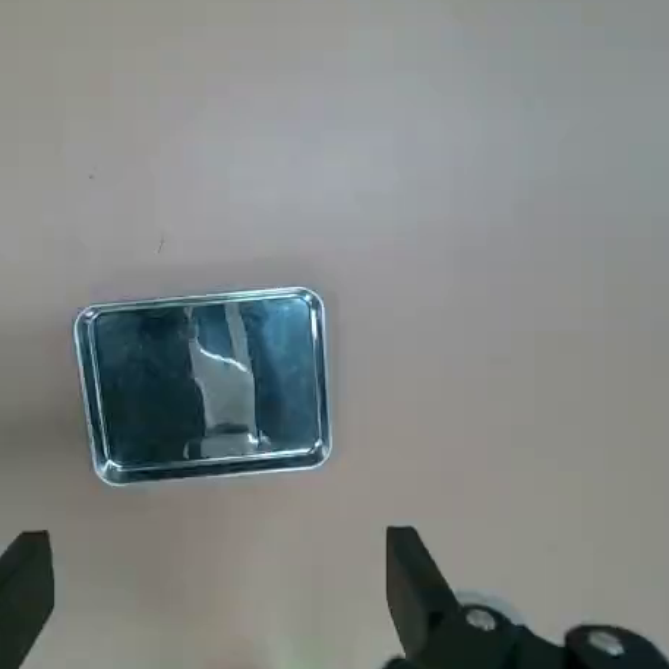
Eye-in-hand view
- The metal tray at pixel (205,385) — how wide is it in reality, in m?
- That'd be about 0.265 m.
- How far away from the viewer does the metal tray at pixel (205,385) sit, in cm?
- It's 62.5 cm away.
